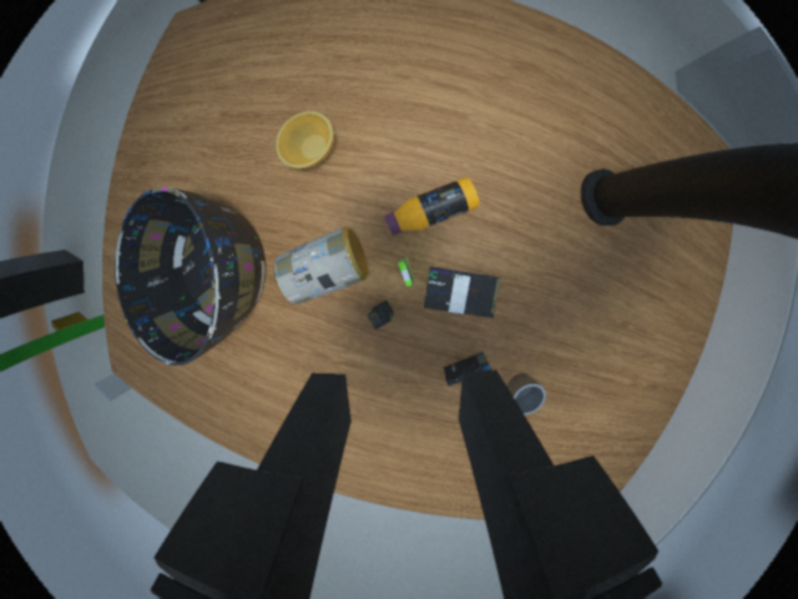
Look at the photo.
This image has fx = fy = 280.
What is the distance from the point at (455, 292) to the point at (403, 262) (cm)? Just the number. 8.9
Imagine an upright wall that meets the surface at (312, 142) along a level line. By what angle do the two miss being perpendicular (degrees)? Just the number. 2
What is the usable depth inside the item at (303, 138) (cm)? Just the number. 3.9
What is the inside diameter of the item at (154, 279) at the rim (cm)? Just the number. 22.9
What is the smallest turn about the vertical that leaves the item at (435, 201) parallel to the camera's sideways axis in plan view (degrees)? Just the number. 23
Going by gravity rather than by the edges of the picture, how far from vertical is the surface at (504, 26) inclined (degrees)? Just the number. 90
